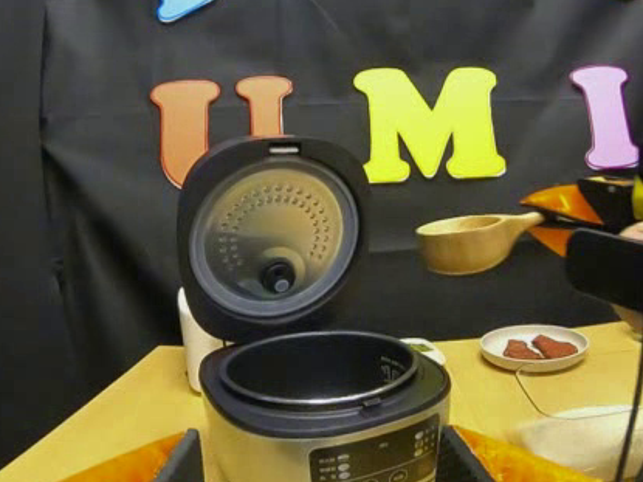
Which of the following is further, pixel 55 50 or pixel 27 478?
pixel 55 50

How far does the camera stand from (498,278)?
1.05 metres

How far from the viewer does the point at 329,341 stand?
56.5 cm

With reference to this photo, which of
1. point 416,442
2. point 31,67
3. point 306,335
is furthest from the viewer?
point 31,67

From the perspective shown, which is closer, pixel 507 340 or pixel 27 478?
pixel 27 478

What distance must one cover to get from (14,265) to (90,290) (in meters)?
0.20

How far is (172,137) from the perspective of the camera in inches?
43.00

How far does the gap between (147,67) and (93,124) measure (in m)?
0.20

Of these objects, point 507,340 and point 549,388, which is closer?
point 549,388

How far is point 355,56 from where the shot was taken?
3.536 feet

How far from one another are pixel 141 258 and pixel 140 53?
0.56m

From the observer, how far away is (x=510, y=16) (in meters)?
1.02

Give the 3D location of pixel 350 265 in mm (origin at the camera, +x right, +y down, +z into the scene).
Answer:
(36, 35, 607)

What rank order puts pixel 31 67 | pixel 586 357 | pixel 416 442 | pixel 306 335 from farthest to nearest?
pixel 31 67, pixel 586 357, pixel 306 335, pixel 416 442

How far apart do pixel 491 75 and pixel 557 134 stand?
216 millimetres

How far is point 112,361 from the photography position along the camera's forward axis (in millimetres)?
1113

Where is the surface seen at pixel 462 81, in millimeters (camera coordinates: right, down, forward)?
(322, -413, 1047)

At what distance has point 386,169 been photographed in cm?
107.2

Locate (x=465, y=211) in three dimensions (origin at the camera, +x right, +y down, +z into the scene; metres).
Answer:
(0.318, -0.072, 1.057)

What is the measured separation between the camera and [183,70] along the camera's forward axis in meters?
1.08

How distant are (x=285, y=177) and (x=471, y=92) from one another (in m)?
0.70

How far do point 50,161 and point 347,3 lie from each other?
84.6cm

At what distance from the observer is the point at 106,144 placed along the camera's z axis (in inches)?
42.34
